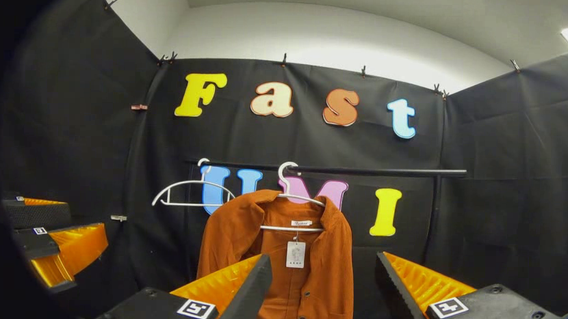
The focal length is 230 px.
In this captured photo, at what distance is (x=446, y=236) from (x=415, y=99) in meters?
1.003

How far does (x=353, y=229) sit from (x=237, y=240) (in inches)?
27.85

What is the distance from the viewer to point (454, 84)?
1.393 m

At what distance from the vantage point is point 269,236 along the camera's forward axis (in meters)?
0.525

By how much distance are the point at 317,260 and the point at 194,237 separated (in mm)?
713

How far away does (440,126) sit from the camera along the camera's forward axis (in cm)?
114.9

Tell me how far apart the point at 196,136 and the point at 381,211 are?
1055 mm

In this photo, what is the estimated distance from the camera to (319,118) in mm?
1135

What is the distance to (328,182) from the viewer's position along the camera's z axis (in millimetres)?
1043

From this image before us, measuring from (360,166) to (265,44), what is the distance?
4.772 feet

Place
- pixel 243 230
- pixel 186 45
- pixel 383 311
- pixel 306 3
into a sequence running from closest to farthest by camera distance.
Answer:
pixel 243 230 → pixel 383 311 → pixel 186 45 → pixel 306 3

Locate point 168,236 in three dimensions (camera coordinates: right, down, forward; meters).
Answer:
(-0.666, 0.478, 1.025)

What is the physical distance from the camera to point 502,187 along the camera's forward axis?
2.038 ft

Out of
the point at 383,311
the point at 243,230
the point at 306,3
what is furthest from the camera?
the point at 306,3

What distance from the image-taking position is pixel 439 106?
118.7cm

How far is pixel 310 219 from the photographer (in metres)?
0.570

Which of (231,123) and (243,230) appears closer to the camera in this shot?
(243,230)

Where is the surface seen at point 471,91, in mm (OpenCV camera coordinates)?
(1210, -528, 965)

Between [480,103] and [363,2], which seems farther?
[363,2]

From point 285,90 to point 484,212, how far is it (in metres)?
1.295

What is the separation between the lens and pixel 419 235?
981mm

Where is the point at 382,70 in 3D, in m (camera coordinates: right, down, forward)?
(0.668, -0.728, 1.304)

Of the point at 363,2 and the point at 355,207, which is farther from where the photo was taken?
the point at 363,2
